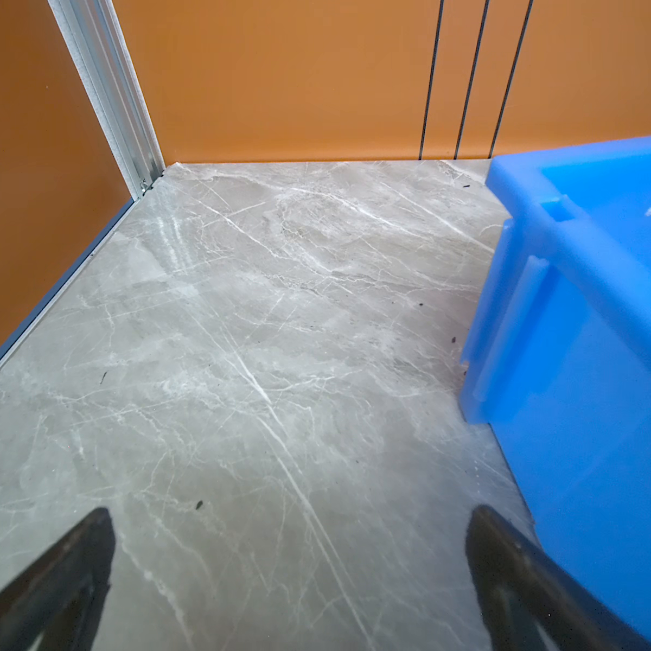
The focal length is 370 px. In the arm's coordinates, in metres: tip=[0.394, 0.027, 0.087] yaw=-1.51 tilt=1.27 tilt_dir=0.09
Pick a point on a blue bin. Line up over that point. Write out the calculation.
Blue bin: pixel (643, 353)
Spot straight below the gripper: (308, 599)
Gap right in the image ≈ 0.082 m
Gap up in the image ≈ 0.021 m
Image right, in the arm's axes = (cos(yaw), sin(yaw)) = (cos(-1.51), sin(-1.51)) = (0.061, -0.998)
Image up, in the arm's axes = (-sin(yaw), cos(yaw)) = (0.998, 0.061)
Move = gap right × image right + gap up × image up = 0.082 × (0.061, -0.998) + 0.021 × (0.998, 0.061) = (0.026, -0.081) m
Goal = tip + move = (0.394, 0.027) + (0.026, -0.081) = (0.420, -0.054) m
Length of the move = √(0.026² + (-0.081)²) = 0.085 m
Lined up already (within 0.02 m)? 0.085 ≥ 0.02, so no
